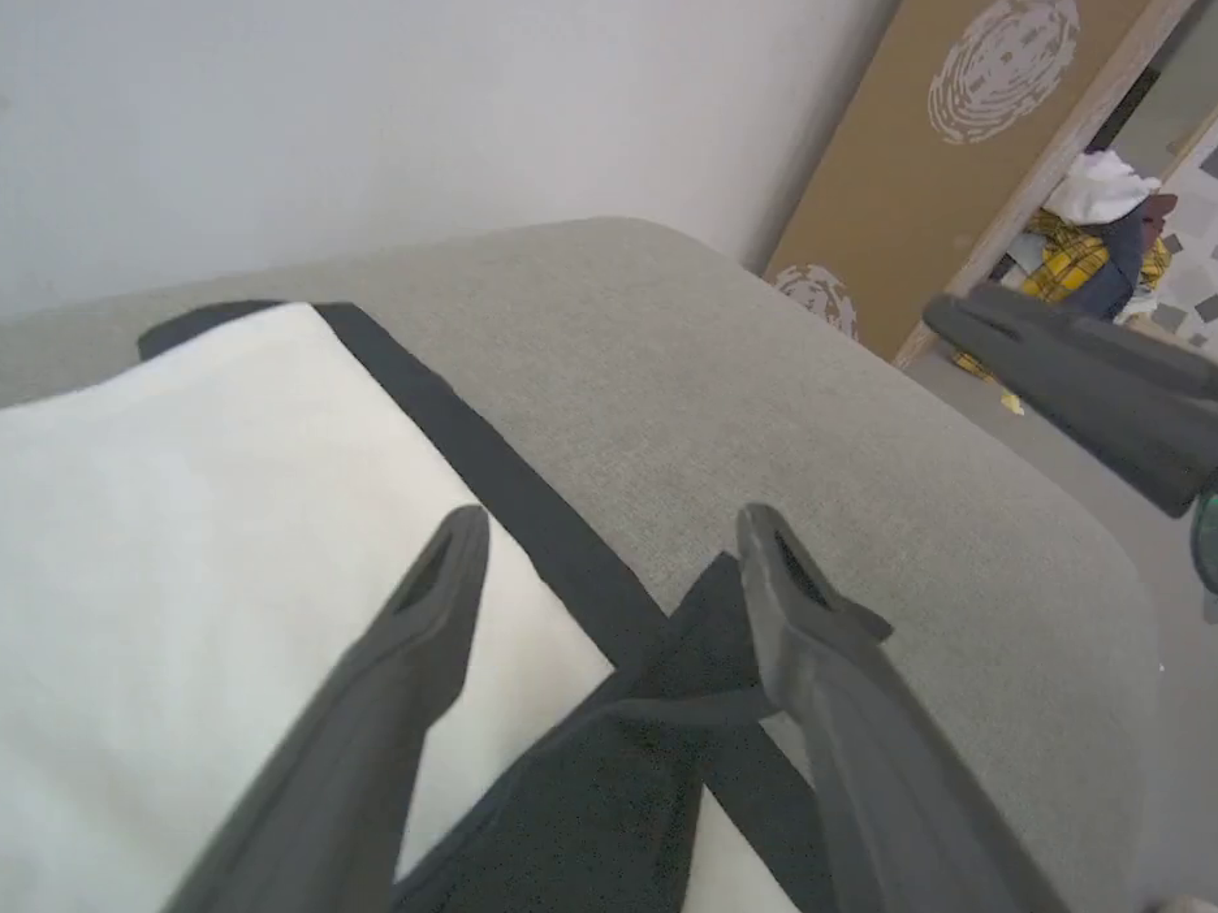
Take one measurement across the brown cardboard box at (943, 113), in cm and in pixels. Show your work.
Physical span ≈ 24.4 cm
Edge pixels: (872, 62), (1027, 173)
Span in the image = √((1027 - 872)² + (173 - 62)²) = 191 px
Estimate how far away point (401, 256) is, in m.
0.371
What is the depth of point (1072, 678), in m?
0.275
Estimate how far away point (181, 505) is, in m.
0.208
